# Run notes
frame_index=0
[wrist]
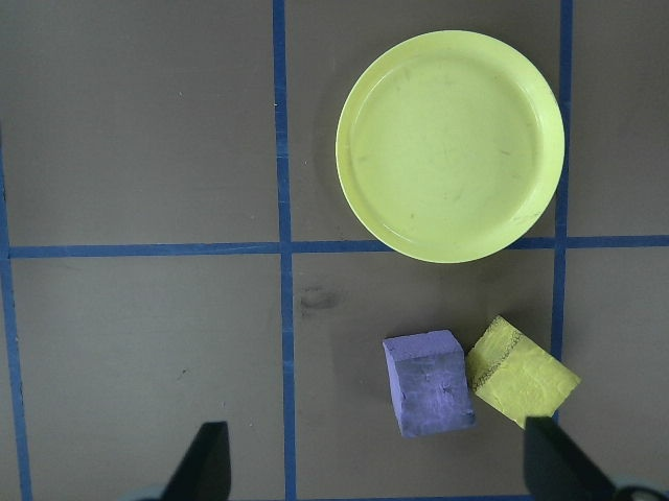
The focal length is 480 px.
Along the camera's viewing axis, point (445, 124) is 15.8 inches out.
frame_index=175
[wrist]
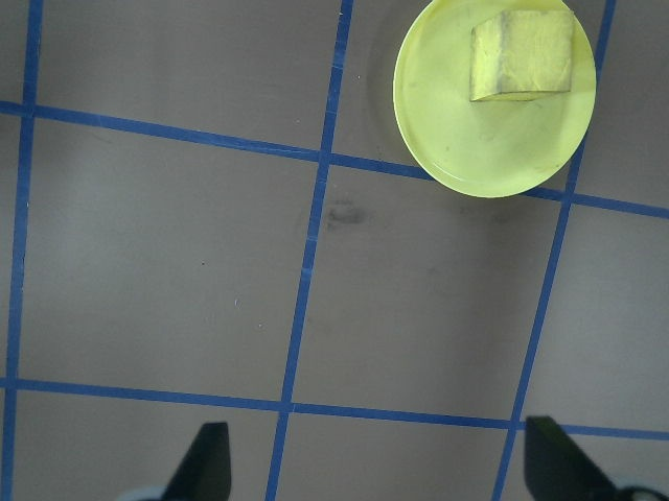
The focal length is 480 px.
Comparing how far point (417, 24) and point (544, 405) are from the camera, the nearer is point (417, 24).
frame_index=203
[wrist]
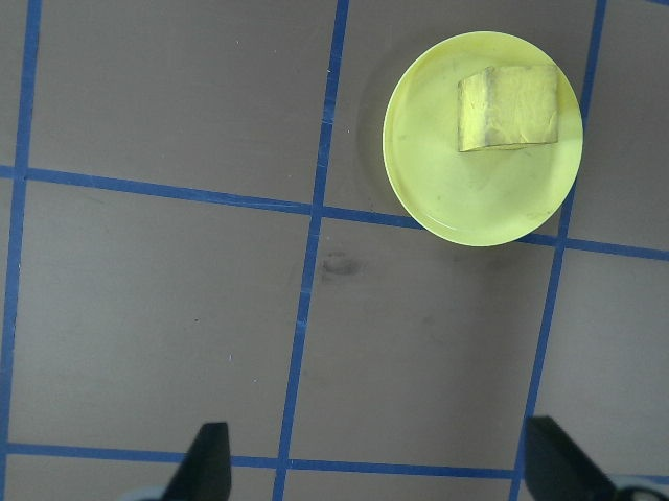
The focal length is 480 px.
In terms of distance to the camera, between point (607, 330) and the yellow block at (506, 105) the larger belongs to point (607, 330).
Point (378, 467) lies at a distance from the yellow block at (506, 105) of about 13.7 inches.
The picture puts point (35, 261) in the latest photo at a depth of 15.7 inches.
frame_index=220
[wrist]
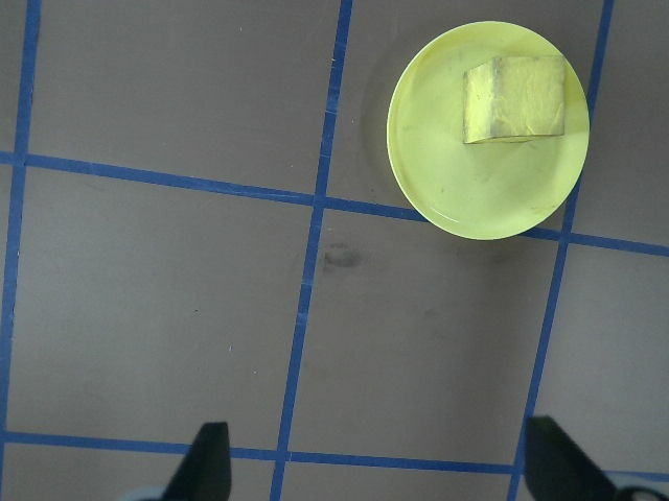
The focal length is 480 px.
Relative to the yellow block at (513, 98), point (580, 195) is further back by 3.3 inches.
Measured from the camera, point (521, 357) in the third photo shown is 18.6 inches away.
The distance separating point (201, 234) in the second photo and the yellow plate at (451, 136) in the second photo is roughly 9.4 inches.
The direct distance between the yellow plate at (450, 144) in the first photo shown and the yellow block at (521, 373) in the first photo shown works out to 7.5 inches.
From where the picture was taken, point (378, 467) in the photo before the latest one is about 18.4 inches away.
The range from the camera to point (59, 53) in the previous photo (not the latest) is 15.0 inches.
